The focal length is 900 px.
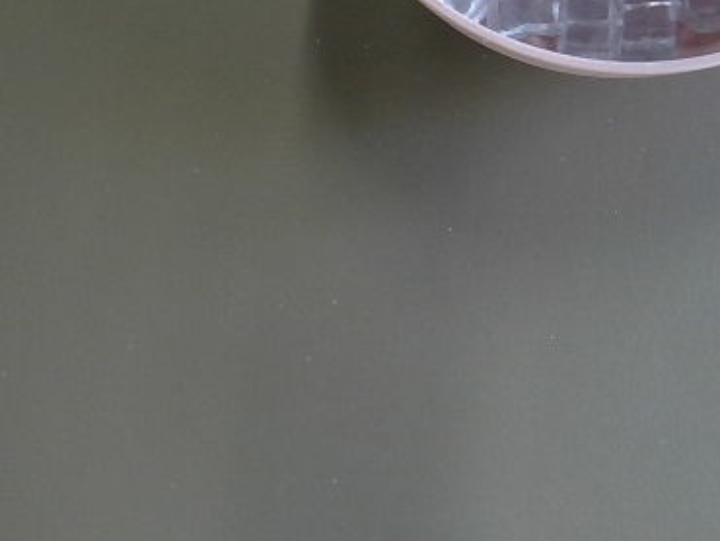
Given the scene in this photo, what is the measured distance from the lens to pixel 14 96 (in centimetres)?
37.7

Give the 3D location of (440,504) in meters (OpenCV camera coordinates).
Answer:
(0.032, 0.091, 0.356)

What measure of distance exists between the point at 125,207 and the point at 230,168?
0.151ft

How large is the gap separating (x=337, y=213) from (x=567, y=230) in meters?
0.091

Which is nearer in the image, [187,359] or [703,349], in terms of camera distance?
[703,349]

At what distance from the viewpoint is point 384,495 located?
35.9 cm

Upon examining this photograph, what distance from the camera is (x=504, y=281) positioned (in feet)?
1.158

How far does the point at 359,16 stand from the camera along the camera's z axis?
36.0cm

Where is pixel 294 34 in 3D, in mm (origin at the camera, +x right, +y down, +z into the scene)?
(-27, -96, 363)

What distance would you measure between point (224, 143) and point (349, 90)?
0.180 ft

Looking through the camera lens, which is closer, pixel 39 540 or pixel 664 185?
pixel 664 185

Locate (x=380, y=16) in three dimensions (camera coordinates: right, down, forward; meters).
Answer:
(0.008, -0.103, 0.359)

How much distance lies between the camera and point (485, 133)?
1.161 feet

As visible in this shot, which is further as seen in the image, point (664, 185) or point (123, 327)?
point (123, 327)

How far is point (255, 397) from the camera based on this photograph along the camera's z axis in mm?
365

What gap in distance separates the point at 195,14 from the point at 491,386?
192 millimetres

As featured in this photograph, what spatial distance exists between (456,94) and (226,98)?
9.3 cm

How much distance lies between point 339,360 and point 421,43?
13.1 centimetres

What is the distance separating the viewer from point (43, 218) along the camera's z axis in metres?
0.375

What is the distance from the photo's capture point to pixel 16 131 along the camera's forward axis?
377 millimetres

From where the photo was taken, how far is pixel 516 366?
353 millimetres
